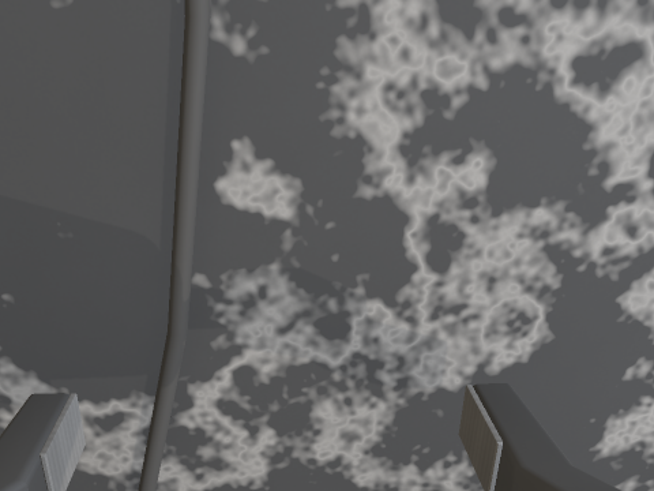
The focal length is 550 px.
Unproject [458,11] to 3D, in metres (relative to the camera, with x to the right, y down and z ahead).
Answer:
(0.025, -0.044, 0.106)

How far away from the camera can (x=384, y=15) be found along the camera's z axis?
0.343 feet

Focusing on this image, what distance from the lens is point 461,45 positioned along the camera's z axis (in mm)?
109

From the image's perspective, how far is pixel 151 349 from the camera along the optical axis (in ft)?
0.418

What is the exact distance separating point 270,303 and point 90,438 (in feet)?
0.193

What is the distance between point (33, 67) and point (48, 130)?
0.039ft

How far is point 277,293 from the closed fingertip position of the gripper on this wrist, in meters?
0.027

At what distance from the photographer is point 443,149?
0.382 ft

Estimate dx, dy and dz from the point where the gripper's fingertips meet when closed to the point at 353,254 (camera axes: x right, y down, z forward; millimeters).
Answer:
(18, -36, -1)

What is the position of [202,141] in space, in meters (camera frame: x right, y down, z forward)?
(-0.025, -0.021, 0.110)

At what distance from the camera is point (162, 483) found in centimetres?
14.4

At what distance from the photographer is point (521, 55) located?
0.363 ft

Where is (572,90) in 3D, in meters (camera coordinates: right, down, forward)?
(0.049, -0.031, 0.115)

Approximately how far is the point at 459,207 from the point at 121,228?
0.238ft

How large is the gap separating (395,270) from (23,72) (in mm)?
86

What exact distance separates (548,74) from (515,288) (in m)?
0.048

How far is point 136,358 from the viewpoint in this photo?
0.128 m

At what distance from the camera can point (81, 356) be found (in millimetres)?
126

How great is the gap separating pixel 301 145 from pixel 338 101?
11 millimetres

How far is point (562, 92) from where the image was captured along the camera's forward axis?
0.376 feet
